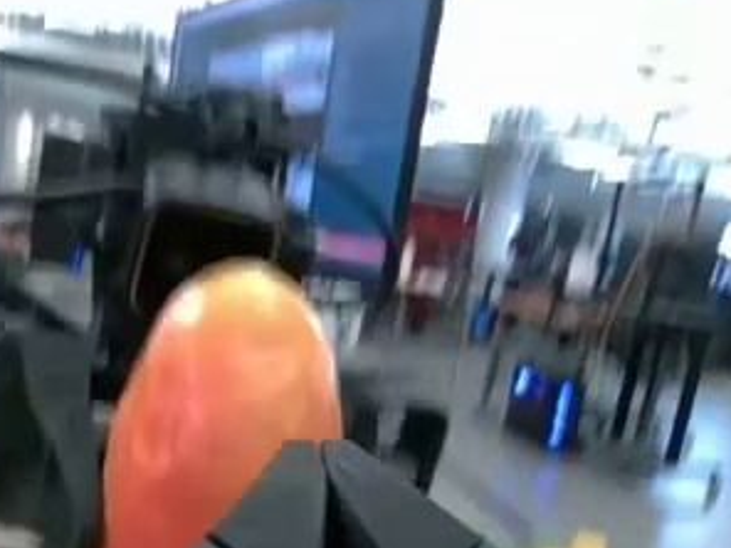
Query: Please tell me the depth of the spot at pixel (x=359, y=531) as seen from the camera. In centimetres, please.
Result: 8.0 cm
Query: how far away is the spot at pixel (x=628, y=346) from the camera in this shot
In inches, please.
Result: 195.7 in
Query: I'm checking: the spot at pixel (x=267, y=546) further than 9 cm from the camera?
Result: no
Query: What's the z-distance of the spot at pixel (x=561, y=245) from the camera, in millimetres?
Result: 5646 mm
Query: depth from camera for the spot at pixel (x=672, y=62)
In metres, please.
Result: 5.400 m
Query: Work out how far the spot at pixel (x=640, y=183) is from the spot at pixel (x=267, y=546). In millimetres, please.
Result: 5814 mm
